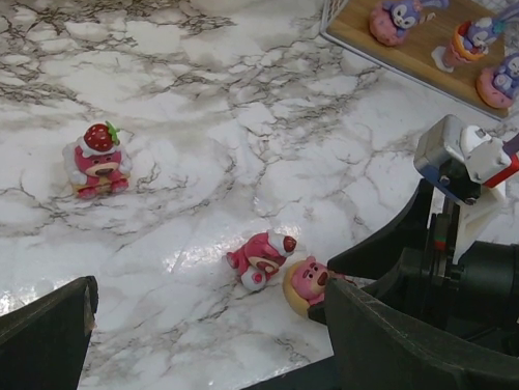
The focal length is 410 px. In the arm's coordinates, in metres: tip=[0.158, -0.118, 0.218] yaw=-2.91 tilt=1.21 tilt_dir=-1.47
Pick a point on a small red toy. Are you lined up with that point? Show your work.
Small red toy: pixel (257, 261)
Where the gripper would land if lowered vertically: (138, 332)
Gap right in the picture ≈ 0.091 m
Gap up in the picture ≈ 0.058 m
Picture right, in the arm's axes = (cos(yaw), sin(yaw)) = (cos(-2.91), sin(-2.91)) = (-0.973, -0.230)
Picture up, in the arm's axes = (-sin(yaw), cos(yaw)) = (0.230, -0.973)
Move = gap right × picture right + gap up × picture up = 0.091 × (-0.973, -0.230) + 0.058 × (0.230, -0.973) = (-0.075, -0.077) m
Target = tip + move = (0.158, -0.118) + (-0.075, -0.077) = (0.083, -0.195) m
Distance to move = √((-0.075)² + (-0.077)²) = 0.107 m
Lined up (within 0.02 m)? 0.107 ≥ 0.02, so no
